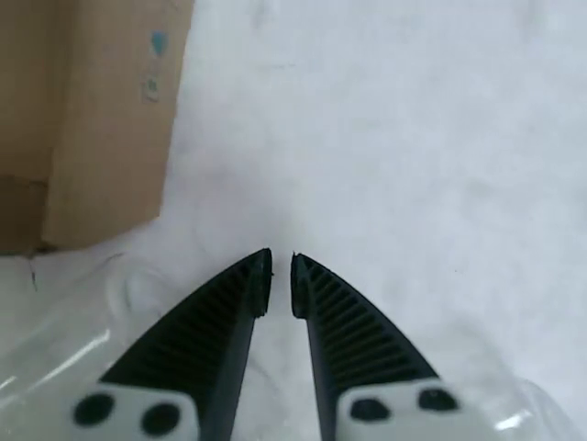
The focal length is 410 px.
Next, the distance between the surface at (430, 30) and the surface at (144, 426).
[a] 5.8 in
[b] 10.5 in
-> a
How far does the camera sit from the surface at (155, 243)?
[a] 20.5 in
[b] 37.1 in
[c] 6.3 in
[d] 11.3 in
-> c
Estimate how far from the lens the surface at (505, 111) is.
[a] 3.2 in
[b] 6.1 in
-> b
